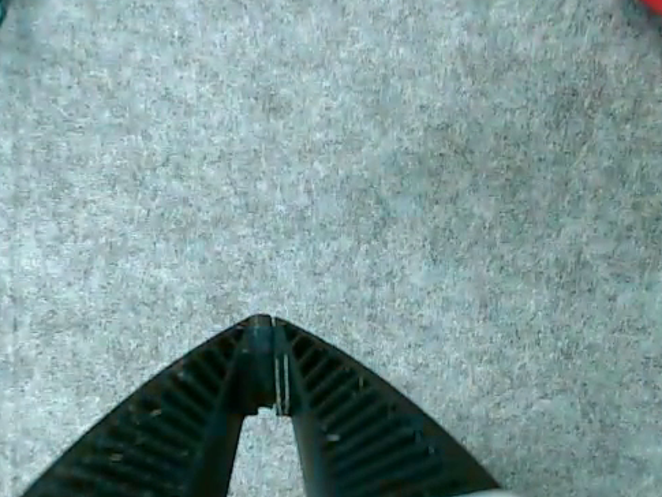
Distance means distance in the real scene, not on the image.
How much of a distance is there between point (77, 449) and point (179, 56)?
0.140 m

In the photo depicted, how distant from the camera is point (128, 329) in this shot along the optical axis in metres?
0.203

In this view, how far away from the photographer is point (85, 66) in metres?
0.193

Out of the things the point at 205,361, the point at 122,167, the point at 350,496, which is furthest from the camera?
the point at 122,167

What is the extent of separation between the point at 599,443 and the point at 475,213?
8.8 cm

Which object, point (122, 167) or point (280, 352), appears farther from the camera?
point (122, 167)

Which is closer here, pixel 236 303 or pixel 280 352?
pixel 280 352

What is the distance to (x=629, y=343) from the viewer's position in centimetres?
21.3

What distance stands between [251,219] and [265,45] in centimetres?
5.6

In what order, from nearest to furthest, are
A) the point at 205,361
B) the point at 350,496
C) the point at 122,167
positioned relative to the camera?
the point at 350,496
the point at 205,361
the point at 122,167

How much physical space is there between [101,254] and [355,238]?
0.083m

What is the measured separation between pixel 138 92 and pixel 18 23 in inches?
1.69

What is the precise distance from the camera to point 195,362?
0.114m

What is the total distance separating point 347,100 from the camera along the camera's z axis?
0.200 metres

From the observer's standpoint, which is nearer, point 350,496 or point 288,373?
point 350,496

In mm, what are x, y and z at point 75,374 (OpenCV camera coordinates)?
(-85, 42, 203)

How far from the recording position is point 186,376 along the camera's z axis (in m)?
0.110

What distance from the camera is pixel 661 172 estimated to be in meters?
0.208

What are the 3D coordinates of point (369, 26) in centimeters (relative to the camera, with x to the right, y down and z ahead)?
(1.2, -7.1, 19.9)

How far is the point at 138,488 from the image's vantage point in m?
0.083

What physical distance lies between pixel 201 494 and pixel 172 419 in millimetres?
13

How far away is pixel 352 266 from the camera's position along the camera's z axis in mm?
205

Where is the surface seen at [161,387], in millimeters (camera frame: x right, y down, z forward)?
(-29, 24, 106)
